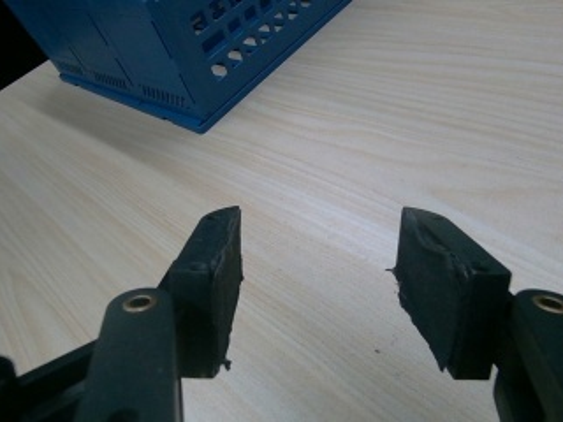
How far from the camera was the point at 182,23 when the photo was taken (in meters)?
0.241

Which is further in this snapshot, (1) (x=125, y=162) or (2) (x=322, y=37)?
(2) (x=322, y=37)

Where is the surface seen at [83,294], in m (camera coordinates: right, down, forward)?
(-0.111, 0.047, 0.215)

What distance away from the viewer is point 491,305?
0.069 m

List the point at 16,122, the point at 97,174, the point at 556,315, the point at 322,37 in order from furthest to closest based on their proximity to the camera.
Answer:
the point at 16,122, the point at 322,37, the point at 97,174, the point at 556,315

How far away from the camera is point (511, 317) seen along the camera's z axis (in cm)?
6.7

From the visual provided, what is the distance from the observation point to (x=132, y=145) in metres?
0.298

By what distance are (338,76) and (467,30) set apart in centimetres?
10.1

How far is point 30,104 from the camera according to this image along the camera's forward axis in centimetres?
39.8

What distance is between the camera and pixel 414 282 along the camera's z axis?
0.295 feet

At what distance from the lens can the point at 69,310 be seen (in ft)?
0.689

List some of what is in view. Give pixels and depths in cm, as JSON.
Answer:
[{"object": "blue rack", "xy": [178, 53], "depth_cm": 24.8}]

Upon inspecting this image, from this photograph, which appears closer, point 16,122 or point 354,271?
point 354,271

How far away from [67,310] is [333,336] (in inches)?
5.80

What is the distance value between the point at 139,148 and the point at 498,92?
0.250 metres

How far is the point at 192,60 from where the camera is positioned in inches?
10.10

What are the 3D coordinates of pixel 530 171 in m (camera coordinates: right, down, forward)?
(0.125, -0.020, 0.189)

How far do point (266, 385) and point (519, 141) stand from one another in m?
0.179
